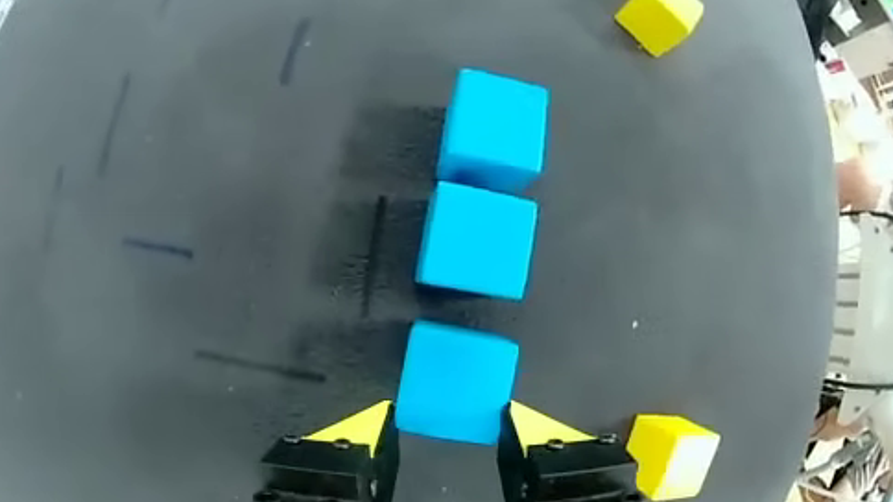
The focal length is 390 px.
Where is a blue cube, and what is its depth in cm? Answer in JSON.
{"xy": [460, 371], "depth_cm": 10.5}
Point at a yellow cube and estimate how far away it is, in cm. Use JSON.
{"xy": [661, 15], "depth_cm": 13.4}
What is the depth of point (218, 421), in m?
0.122
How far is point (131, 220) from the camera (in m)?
0.119
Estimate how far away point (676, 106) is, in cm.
15.9
